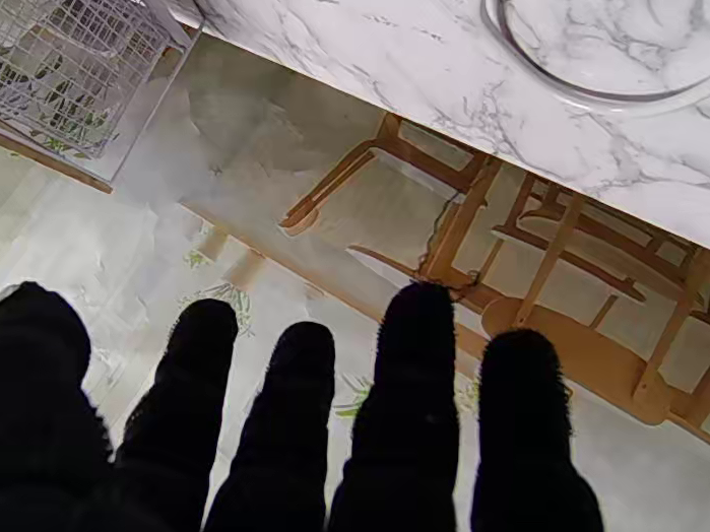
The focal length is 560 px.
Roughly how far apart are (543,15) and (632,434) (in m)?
0.45

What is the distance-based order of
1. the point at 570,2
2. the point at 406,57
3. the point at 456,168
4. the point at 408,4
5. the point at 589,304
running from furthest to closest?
the point at 456,168
the point at 589,304
the point at 406,57
the point at 408,4
the point at 570,2

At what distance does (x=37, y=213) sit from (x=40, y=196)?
0.03 m

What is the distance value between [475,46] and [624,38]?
0.261 ft

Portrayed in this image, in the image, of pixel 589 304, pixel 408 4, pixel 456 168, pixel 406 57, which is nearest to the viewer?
pixel 408 4

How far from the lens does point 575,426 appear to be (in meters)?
0.58

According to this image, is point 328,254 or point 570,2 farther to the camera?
point 328,254

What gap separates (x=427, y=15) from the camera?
11.89 inches

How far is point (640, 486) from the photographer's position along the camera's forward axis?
1.840ft

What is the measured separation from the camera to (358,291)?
633 millimetres

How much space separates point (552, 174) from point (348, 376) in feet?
0.95

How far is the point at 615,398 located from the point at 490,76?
14.98 inches

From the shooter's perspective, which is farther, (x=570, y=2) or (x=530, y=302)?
(x=530, y=302)

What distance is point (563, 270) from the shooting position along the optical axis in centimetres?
63.3

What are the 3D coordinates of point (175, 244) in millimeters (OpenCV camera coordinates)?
(-230, -27, 678)

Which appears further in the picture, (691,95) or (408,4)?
(408,4)

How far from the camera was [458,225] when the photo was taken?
0.65 metres

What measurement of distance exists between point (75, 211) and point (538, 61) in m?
0.64

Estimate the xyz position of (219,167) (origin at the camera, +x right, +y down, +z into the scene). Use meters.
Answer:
(-0.178, -0.130, 0.705)

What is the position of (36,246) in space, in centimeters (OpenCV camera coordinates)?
(-44.7, -2.7, 71.0)

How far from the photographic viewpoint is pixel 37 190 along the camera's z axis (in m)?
0.74

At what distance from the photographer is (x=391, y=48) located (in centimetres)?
36.0

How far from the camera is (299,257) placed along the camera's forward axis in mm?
654
